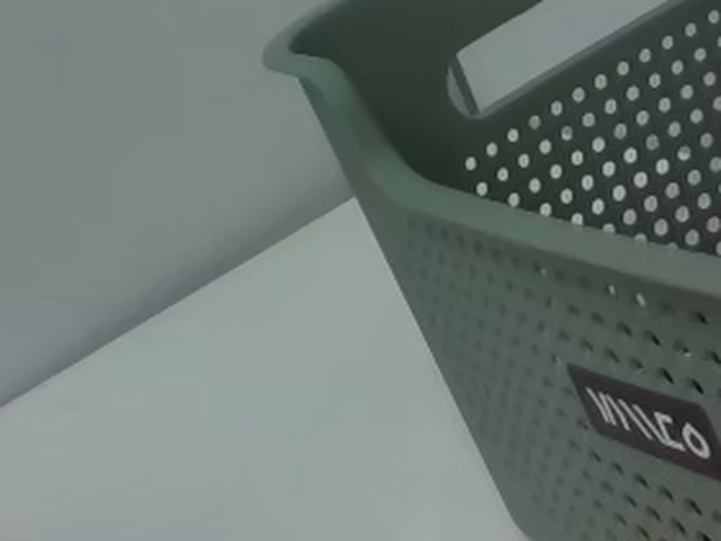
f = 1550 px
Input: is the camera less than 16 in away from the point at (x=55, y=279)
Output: nope
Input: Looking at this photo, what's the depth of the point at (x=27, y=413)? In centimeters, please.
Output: roughly 84.6 cm
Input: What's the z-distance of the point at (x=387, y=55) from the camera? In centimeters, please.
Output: roughly 53.5 cm
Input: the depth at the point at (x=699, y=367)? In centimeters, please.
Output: roughly 35.7 cm
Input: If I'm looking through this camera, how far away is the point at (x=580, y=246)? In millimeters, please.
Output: roughly 363 mm
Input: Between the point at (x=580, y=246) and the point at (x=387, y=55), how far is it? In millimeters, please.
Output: roughly 190 mm
